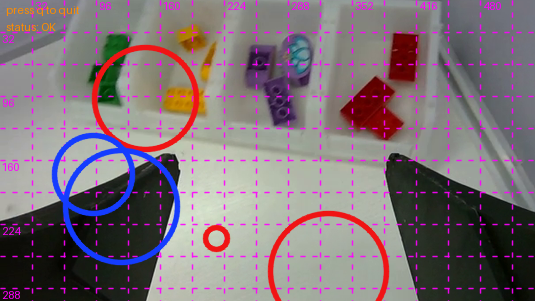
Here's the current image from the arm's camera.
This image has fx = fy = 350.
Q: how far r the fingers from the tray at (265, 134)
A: 258 mm
